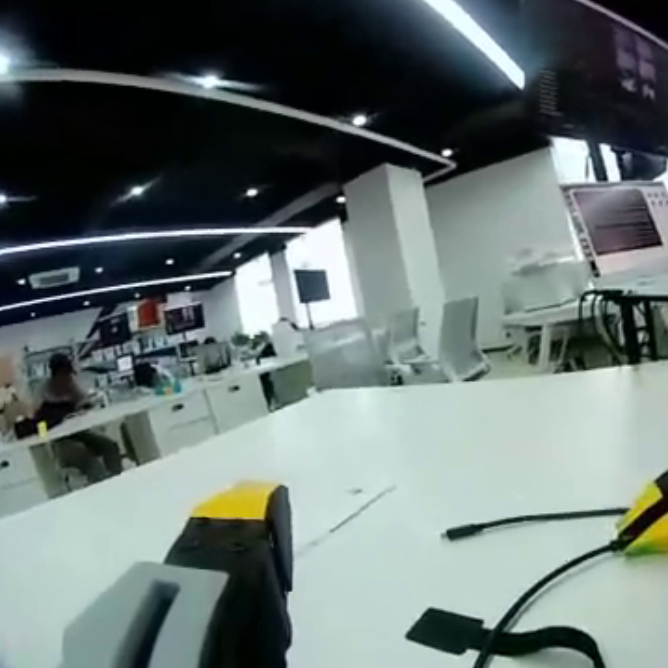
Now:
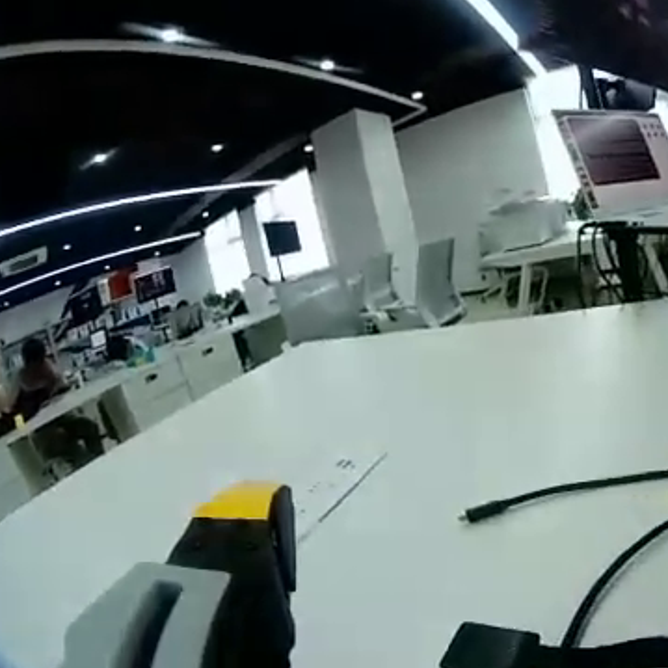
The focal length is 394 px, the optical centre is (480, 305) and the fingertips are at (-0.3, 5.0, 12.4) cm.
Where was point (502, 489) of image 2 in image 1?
[482, 516]
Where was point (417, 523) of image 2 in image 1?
[410, 538]
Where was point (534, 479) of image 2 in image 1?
[510, 510]
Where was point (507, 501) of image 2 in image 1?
[482, 524]
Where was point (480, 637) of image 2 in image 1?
[441, 619]
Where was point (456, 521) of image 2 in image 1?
[439, 538]
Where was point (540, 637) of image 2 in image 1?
[483, 622]
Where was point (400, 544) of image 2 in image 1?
[394, 552]
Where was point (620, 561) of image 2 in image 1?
[549, 577]
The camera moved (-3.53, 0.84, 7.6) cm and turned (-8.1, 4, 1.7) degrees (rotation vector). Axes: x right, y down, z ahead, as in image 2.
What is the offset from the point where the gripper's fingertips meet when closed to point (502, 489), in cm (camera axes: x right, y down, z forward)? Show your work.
Same point in image 1: (482, 516)
Lens distortion: significant, but it mostly cancels in the depth
Without the rotation = (482, 516) rotated by (8.1, -4, -1.7) degrees = (460, 449)
Disparity in x = 460 - 502 = -42 px
Pixels from centre = 460 - 480 = -20 px
Depth = (focal length × move right - pixels from centre × move ahead) / disparity = (394 × (-3.53) - (-20) × 7.6) / (-42) = (-1390.82 - (-152)) / (-42) = -1238.82 / (-42) = 29.5 cm
Right of the camera ≈ 1.8 cm
Down from the camera ≈ 14.9 cm
Offset = (right, down, depth) - fingertips = (1.8, 14.9, 29.5) - (-0.3, 5.0, 12.4) = (2.1, 9.9, 17.1) cm
Would the fingertips close on that exact spot? no
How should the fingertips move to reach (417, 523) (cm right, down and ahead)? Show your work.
Same point in image 1: (410, 538)
Lens distortion: too large to triangulate
Estimated depth ≈ 26.3 cm
Right of the camera ≈ -4.7 cm
Down from the camera ≈ 16.6 cm
Offset = (right, down, depth) - fingertips = (-4.7, 16.6, 26.3) - (-0.3, 5.0, 12.4) = (-4.4, 11.6, 13.9) cm
Would the fingertips close on that exact spot? no
